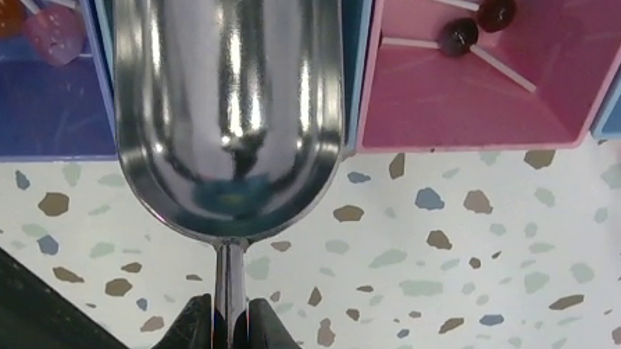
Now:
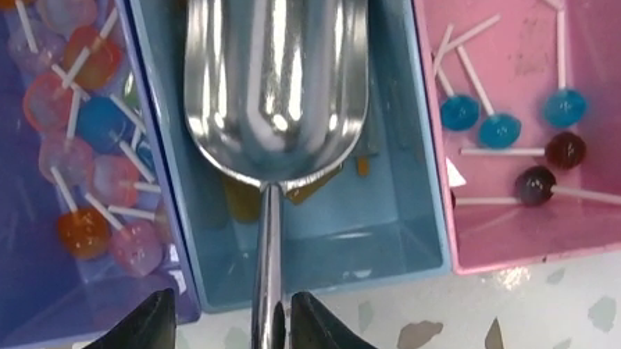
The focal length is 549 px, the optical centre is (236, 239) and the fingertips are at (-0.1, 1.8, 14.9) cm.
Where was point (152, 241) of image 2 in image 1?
[72, 31]
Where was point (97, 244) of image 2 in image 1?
[11, 26]
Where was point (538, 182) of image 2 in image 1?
[461, 37]
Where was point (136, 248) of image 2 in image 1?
[55, 37]
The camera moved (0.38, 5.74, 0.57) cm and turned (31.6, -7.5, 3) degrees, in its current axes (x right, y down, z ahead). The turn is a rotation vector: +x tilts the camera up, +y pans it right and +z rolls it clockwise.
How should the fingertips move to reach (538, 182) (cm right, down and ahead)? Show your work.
Match in image 1: (461, 37)
Lens distortion: small
Corrected for the turn = (461, 37) rotated by (-31.6, 7.5, -3) degrees = (534, 334)
Disparity in y = 334 - 182 = 152 px
Pixels from centre = 334 - 239 = 95 px
Depth = (focal length * move down - pixels from centre * move ahead) / disparity = (549 * 5.74 - 95 * 0.57) / 152 = (3151.26 - 54.15) / 152 = 3097.11 / 152 = 20.4 cm
Right of the camera ≈ 11.4 cm
Down from the camera ≈ -2.1 cm
From the fingertips = (right, down, depth) - fingertips = (11.4, -2.1, 20.4) - (-0.1, 1.8, 14.9) = (11.5, -3.9, 5.5) cm
Is that point where the fingertips would close? no
